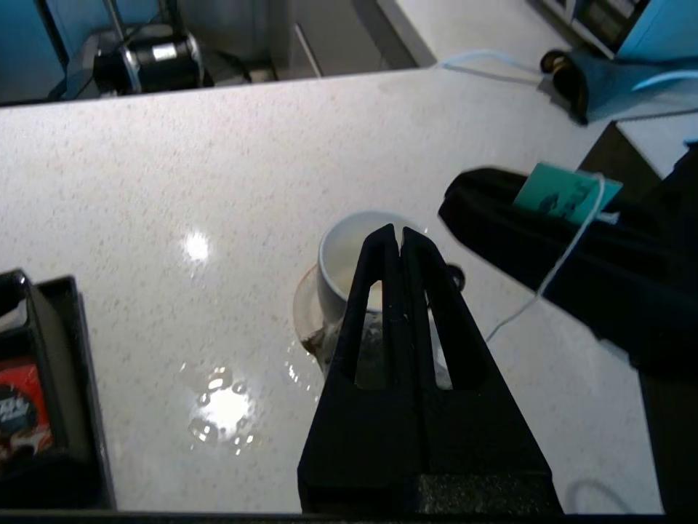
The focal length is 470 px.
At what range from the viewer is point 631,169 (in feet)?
1.222

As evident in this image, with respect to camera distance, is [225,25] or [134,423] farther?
[225,25]

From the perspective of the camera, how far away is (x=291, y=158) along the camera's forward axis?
1.736ft

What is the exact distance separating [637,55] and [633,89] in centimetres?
4.6

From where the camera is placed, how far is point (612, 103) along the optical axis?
63.8cm

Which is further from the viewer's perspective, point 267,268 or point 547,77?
point 547,77

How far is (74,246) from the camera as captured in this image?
0.432 metres

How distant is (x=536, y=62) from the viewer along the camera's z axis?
27.69 inches

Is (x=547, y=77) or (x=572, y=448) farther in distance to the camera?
(x=547, y=77)

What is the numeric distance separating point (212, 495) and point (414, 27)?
2.239 feet

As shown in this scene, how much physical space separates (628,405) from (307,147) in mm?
417

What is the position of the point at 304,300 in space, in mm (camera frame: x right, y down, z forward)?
(-41, 36, 429)

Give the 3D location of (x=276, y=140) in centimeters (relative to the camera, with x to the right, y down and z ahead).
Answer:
(-8.3, -13.7, 54.1)

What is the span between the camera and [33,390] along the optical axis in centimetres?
30.5

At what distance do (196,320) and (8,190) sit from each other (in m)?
0.234

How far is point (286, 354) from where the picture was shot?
401mm

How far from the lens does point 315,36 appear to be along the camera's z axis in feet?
3.995
